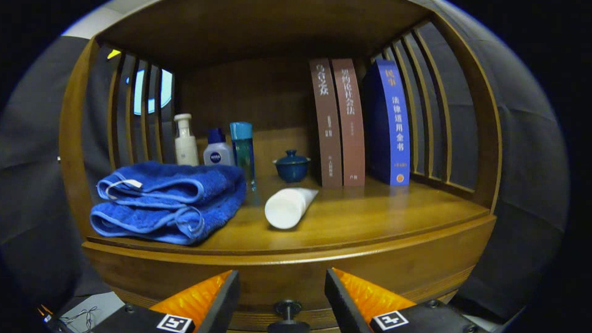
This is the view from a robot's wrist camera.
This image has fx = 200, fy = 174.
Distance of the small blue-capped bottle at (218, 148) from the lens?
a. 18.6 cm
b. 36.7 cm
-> b
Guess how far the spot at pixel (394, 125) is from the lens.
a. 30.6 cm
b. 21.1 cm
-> a
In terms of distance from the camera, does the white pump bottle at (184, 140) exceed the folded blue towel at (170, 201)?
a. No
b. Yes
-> b
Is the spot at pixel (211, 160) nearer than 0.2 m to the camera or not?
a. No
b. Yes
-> a
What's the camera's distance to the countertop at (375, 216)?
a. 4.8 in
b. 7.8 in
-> b
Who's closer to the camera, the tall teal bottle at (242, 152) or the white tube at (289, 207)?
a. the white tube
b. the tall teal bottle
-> a
